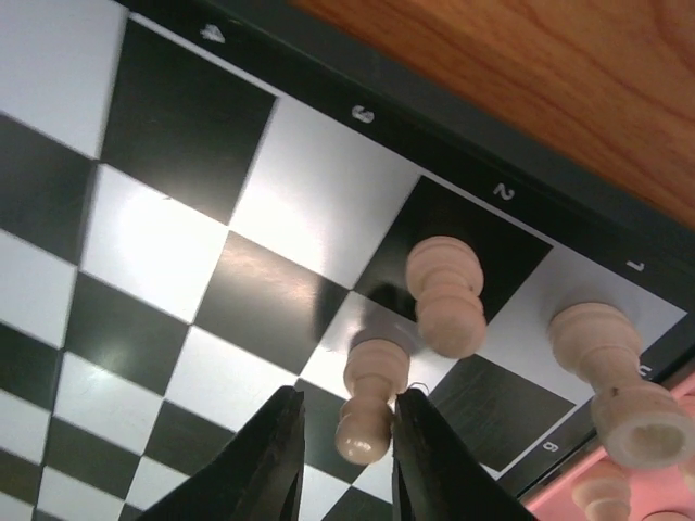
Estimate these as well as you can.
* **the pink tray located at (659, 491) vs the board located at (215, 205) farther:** The pink tray
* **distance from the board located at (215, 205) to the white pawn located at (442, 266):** 51 millimeters
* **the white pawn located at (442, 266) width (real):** 11 millimeters
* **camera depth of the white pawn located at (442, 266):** 84 millimeters
